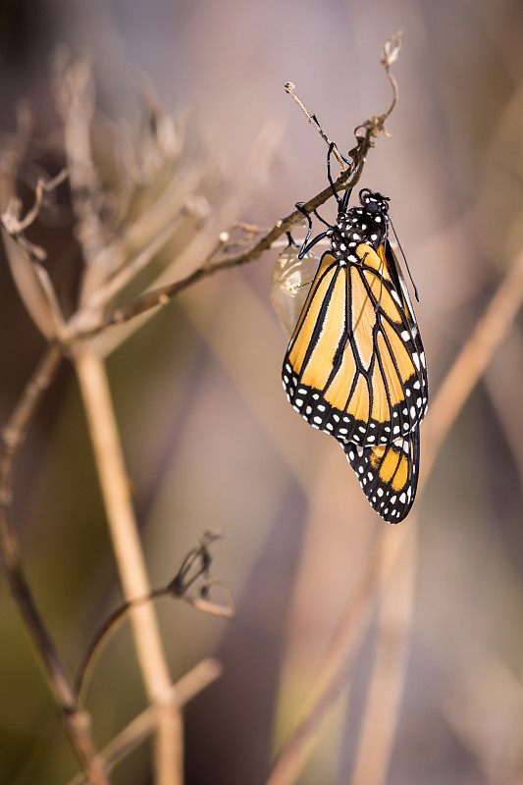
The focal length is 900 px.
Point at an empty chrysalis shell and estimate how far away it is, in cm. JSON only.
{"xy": [291, 285], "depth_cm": 15.0}
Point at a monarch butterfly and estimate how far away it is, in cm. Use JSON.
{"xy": [362, 354], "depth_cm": 16.7}
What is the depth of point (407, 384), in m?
0.166
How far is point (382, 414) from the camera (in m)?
0.166
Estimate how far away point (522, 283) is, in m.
0.193
